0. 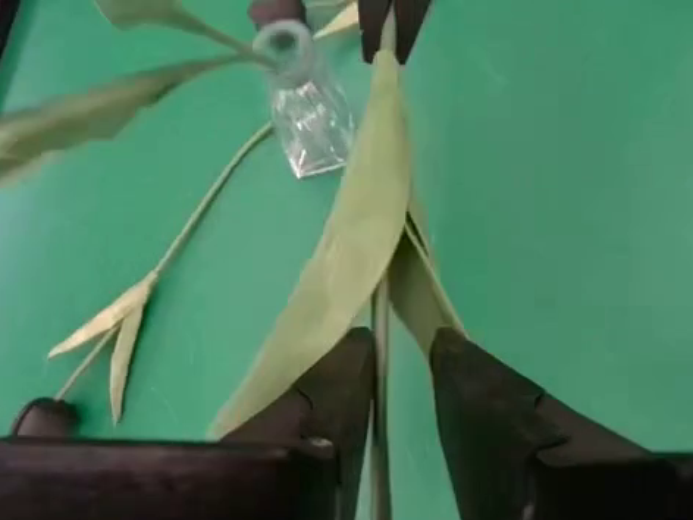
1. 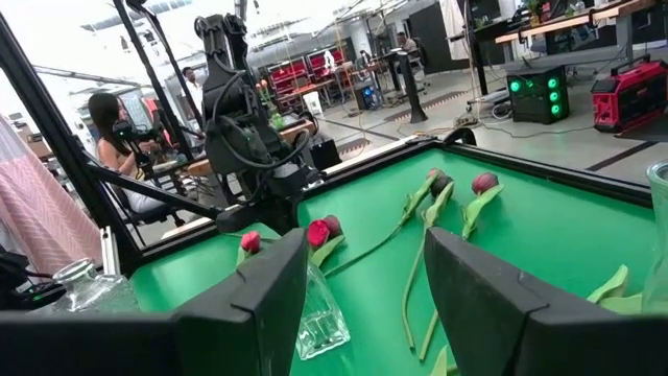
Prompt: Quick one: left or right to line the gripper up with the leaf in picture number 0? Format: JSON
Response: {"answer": "left"}

